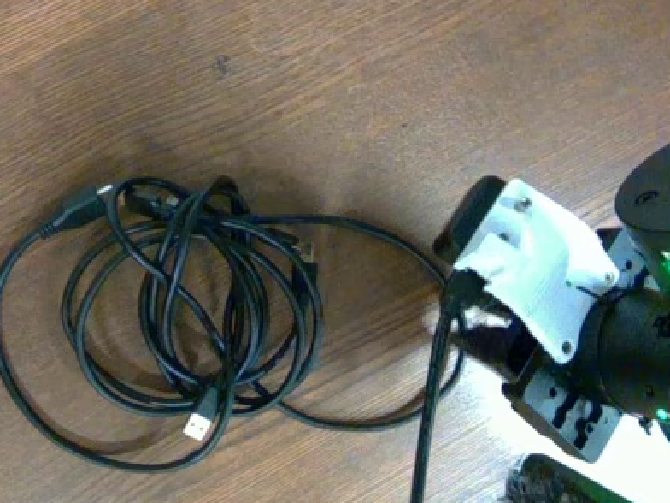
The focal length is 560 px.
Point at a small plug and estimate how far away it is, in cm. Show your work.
Location: (199, 421)
Opposite edges: (191, 437), (216, 388)
Apparent size = sqrt((216 - 191)^2 + (437 - 388)^2) = 55 px
True size ≈ 3.3 cm
Distance from the camera = focal length * true size / apparent size = 560 * 3.3 / 55 = 33.6 cm
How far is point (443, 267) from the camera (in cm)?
37.0
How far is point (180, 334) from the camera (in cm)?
34.8
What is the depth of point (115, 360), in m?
0.34
